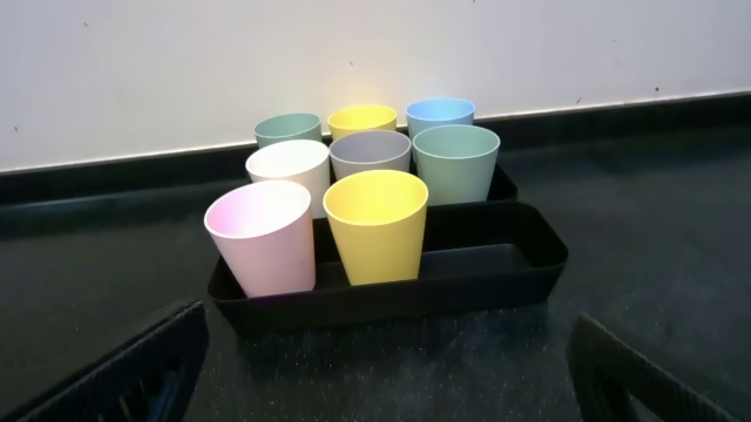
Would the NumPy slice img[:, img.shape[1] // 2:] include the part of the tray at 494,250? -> yes
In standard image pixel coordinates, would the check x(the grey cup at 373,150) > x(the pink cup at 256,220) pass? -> yes
